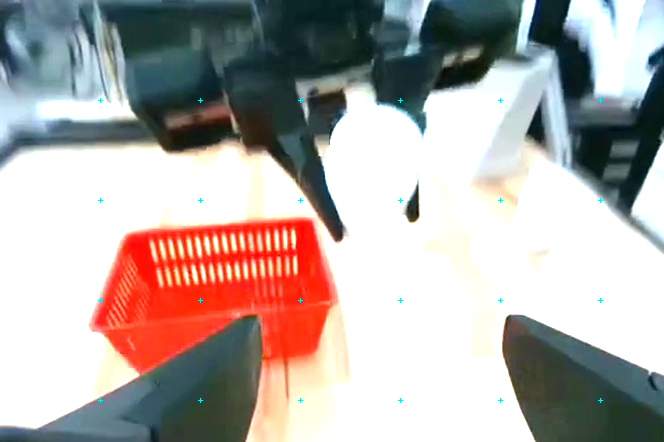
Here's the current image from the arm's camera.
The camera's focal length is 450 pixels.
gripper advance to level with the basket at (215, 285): 254 millimetres
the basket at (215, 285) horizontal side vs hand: left
